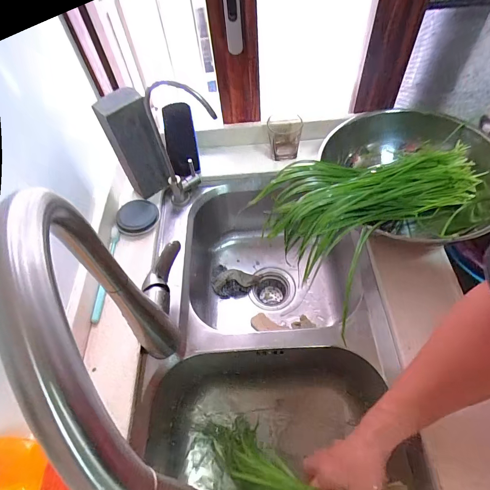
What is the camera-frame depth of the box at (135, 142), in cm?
61.6
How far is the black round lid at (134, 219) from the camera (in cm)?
65.4
